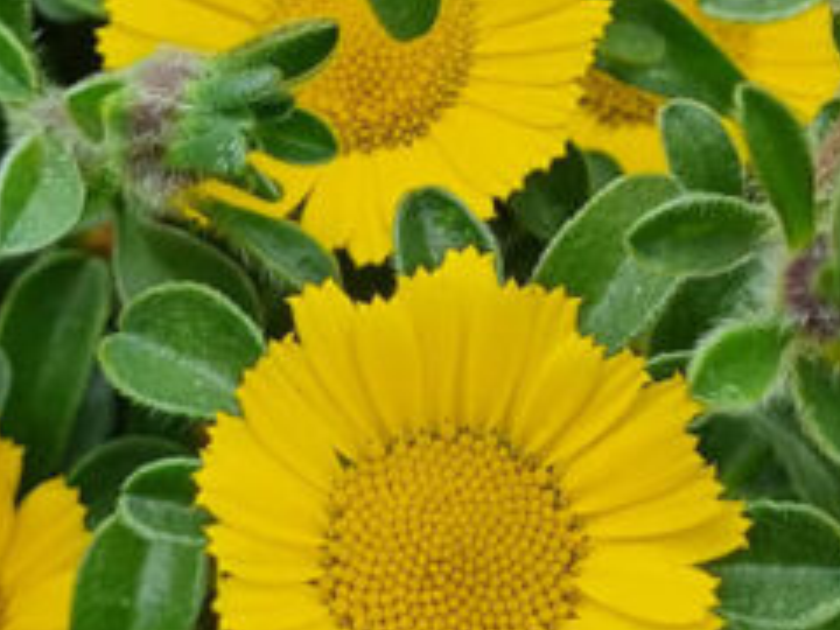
**depth of the point at (309, 614)
Measure in cm.**
Around 26.6cm

**Distance of the yellow flower center at (449, 558) from the lens (cm)?**
Around 27.1cm

**What depth would a depth sensor at the camera report for the point at (1, 561) (cm)?**
Around 29.6cm

